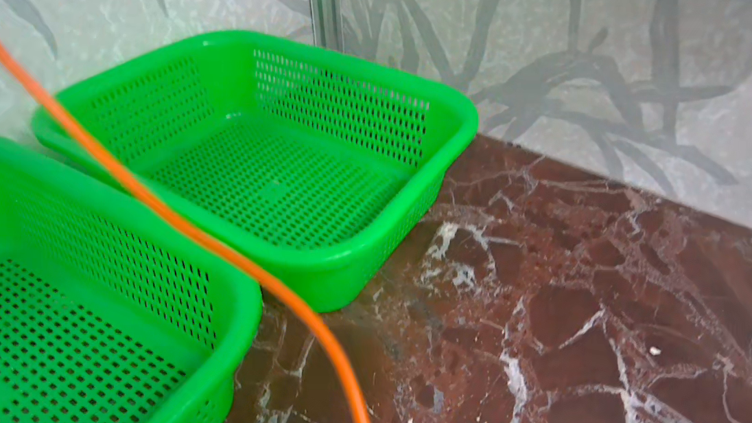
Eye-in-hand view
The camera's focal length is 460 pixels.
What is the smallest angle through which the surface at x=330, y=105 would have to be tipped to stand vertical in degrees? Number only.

12

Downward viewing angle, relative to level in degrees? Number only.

39

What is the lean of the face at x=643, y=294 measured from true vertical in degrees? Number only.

90

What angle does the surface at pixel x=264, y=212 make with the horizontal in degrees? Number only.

1

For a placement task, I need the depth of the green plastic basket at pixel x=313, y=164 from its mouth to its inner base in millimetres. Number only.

91

